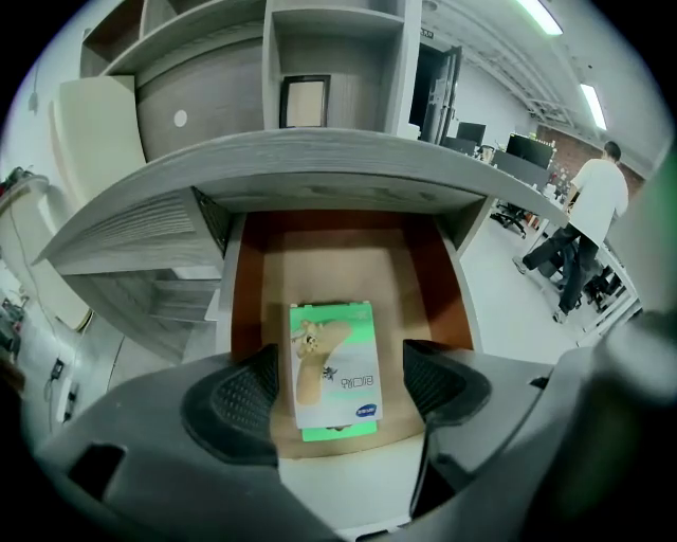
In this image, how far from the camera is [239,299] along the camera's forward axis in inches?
4.17

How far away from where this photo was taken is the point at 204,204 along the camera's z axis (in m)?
0.08

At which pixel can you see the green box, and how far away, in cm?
(333,366), 11.3 cm

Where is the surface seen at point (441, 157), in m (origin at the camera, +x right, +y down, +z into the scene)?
(0.055, -0.059, 0.067)

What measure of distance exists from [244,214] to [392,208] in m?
0.13

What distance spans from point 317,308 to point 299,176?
0.10 metres

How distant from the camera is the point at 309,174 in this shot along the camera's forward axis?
0.249 ft

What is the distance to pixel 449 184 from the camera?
0.272 feet

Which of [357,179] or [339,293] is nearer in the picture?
[357,179]

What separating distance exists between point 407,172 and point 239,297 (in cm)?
13.7

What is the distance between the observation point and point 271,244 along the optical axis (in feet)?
0.59

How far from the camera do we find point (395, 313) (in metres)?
0.16

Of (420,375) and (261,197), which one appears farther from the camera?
(261,197)

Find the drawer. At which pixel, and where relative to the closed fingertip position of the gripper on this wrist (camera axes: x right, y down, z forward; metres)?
[339, 260], offset (-0.008, -0.060, 0.067)

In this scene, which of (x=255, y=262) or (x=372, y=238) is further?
(x=372, y=238)

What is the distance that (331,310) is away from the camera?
0.13 meters

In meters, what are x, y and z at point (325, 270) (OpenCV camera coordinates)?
(-0.015, 0.004, 0.172)

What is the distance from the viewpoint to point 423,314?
0.521ft

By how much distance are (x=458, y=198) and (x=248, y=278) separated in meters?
0.18
